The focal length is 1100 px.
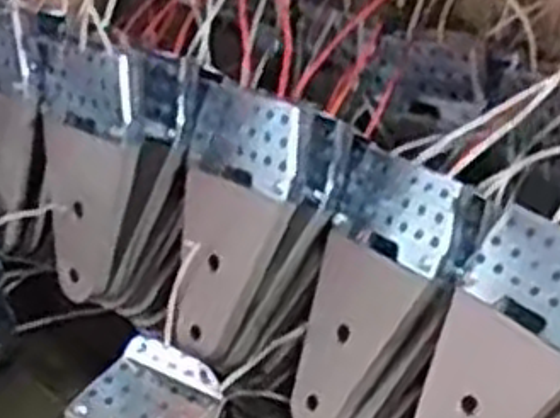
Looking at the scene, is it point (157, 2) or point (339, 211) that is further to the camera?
point (157, 2)

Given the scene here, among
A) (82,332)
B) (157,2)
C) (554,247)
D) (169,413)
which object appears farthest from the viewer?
(157,2)

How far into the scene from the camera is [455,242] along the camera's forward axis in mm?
499

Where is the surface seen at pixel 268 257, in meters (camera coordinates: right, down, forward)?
(-0.006, 0.023, 0.529)

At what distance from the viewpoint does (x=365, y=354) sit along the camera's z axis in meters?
0.511

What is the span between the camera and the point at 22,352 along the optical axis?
2.037 ft

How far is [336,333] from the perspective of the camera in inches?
20.58

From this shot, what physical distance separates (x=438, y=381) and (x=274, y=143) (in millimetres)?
132

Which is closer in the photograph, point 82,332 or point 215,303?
point 215,303

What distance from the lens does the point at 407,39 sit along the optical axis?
62.4 centimetres

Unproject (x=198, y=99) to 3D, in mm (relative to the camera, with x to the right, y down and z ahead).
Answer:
(-41, -55, 550)

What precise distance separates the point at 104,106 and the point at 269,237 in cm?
10.6

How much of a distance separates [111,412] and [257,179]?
0.135m

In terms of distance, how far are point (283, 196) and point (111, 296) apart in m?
0.123

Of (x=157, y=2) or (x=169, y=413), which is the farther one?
(x=157, y=2)

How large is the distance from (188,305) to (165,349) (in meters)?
0.027

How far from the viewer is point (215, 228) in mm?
534

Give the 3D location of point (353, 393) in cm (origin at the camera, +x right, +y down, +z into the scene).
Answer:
(3.4, 8.6, 51.5)

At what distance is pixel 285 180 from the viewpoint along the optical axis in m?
0.510

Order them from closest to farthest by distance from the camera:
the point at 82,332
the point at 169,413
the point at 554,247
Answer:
the point at 554,247 < the point at 169,413 < the point at 82,332

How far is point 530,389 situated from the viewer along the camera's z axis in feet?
1.552

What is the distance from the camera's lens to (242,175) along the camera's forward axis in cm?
52.9
